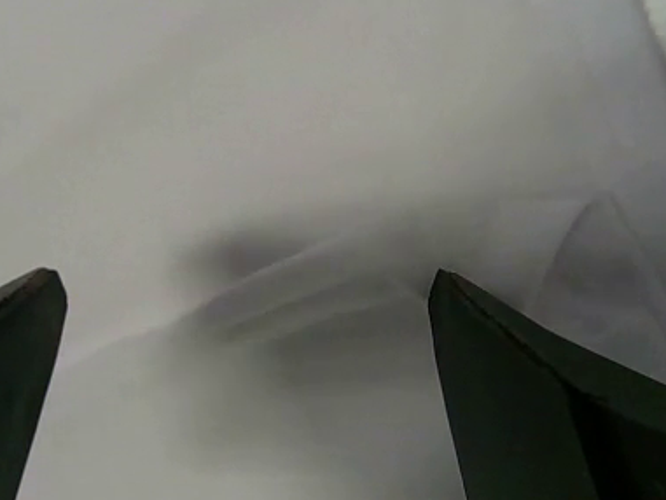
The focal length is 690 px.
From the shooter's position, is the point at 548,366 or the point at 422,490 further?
the point at 422,490

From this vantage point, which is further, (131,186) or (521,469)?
(131,186)

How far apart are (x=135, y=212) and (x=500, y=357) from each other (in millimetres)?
121

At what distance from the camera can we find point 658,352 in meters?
0.15

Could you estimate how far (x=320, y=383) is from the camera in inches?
7.21

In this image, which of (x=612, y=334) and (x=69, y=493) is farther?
(x=69, y=493)

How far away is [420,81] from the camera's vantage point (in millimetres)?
155

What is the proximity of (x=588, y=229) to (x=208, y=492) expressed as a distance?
5.21 inches

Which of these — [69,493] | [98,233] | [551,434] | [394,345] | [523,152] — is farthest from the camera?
[69,493]

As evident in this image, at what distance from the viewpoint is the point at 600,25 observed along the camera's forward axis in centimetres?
13.9

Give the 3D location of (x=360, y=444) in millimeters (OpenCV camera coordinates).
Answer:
(7, 51, 183)

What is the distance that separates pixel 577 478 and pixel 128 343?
15.2 centimetres

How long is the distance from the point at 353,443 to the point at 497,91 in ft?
0.32

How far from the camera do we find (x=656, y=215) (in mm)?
144

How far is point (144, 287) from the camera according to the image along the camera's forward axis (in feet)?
0.65

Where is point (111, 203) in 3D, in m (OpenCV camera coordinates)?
(-0.066, -0.014, 0.197)

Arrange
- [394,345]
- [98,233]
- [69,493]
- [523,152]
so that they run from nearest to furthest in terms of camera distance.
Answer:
1. [523,152]
2. [394,345]
3. [98,233]
4. [69,493]

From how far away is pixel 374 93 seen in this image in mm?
160

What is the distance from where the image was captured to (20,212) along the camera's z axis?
0.21 meters

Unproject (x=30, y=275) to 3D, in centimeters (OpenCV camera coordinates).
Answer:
(-6.1, 0.5, 13.5)

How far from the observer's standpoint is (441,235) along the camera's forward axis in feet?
0.53

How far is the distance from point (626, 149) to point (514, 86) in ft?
0.09

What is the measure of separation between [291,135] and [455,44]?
0.04 meters
